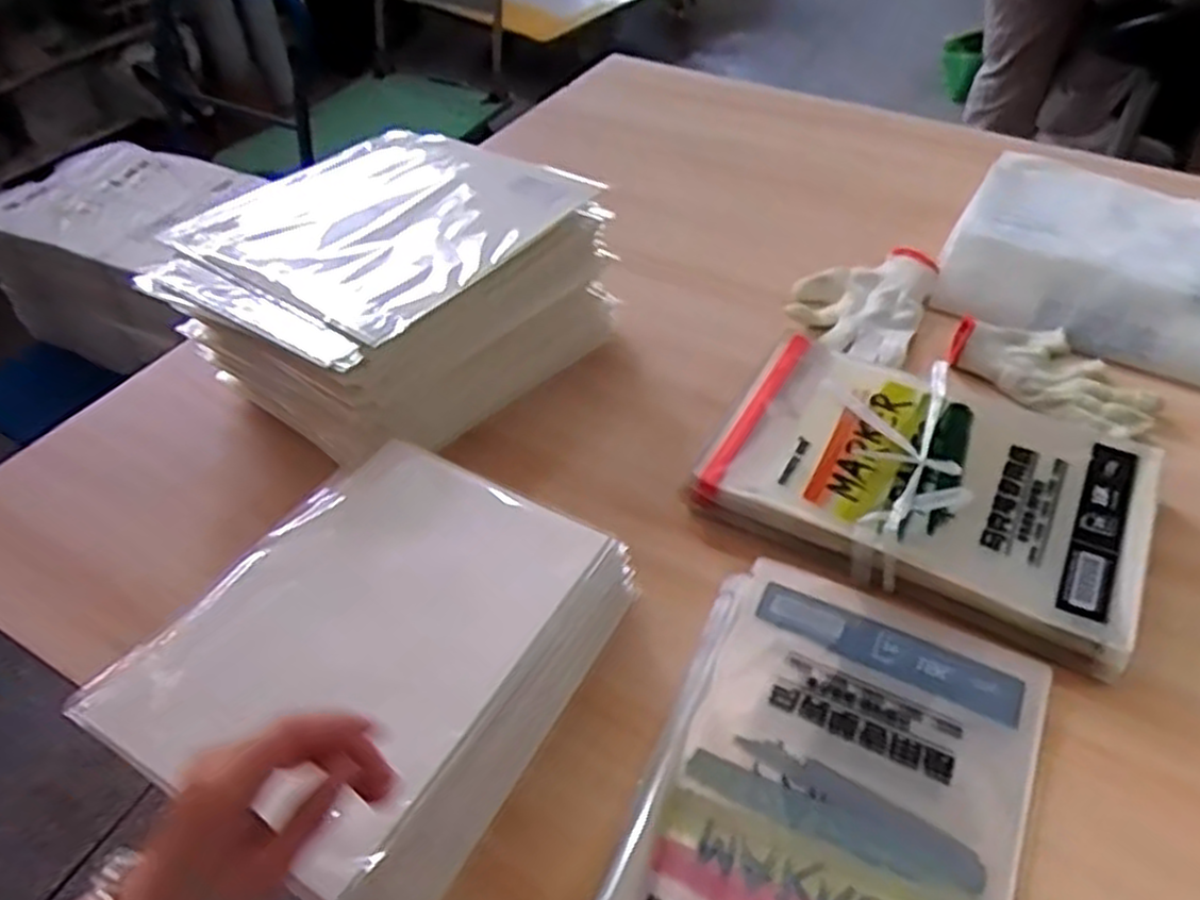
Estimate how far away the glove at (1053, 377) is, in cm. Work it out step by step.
Endpoints: (953, 333), (1157, 415)
Real size ≈ 21.0 cm
Size in pixels = √((1157 - 953)² + (415 - 333)²) = 220 px
Focal length ≈ 840 px
Depth = focal length × real size / size in pixels = 840 × 21.0 / 220 = 80.2 cm
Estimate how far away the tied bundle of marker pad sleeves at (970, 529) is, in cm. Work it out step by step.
Endpoints: (727, 418), (1145, 586)
Real size ≈ 37.4 cm
Size in pixels = √((1145 - 727)² + (586 - 418)²) = 450 px
Depth = focal length × real size / size in pixels = 840 × 37.4 / 450 = 69.8 cm
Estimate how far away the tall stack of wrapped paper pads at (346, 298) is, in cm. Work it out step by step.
Endpoints: (134, 286), (603, 286)
Real size ≈ 45.4 cm
Size in pixels = 603 - 134 = 469 px
Depth = focal length × real size / size in pixels = 840 × 45.4 / 469 = 81.3 cm
